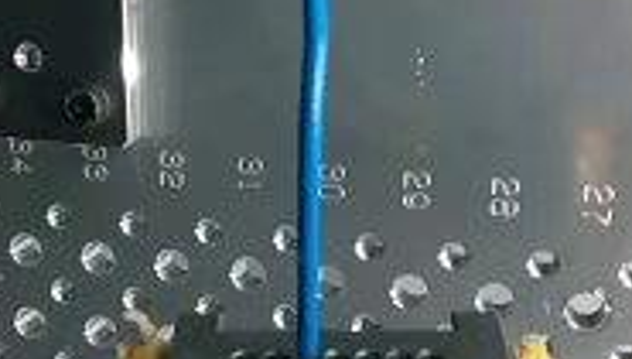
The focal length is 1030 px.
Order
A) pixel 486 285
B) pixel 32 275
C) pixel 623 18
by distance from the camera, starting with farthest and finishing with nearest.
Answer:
pixel 32 275
pixel 486 285
pixel 623 18

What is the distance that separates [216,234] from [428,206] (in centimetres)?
5.3

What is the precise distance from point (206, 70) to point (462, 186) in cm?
6.5

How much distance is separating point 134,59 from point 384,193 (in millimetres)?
66

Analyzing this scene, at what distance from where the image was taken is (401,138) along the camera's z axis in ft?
0.764

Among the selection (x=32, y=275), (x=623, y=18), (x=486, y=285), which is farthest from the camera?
(x=32, y=275)

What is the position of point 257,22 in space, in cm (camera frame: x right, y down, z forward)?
(-1.3, -3.5, 23.5)

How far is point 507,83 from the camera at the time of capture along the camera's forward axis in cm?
22.4

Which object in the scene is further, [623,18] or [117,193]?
[117,193]

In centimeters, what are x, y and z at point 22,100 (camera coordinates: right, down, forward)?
(-7.1, -1.9, 24.9)

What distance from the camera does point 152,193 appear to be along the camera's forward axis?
0.252 metres

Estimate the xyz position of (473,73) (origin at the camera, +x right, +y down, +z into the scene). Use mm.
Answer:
(34, -23, 225)

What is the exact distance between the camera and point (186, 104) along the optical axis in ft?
0.801

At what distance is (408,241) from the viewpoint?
9.36 inches

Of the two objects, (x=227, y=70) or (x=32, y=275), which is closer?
(x=227, y=70)

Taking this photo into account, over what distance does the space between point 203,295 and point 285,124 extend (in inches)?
1.93

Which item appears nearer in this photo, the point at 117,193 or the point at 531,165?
the point at 531,165

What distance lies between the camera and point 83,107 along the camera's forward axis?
0.243 m

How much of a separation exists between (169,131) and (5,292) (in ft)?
0.215

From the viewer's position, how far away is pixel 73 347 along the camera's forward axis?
26.8 cm

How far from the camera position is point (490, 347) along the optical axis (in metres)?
0.118

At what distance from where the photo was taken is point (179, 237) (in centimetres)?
25.2

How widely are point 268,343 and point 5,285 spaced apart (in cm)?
16.6
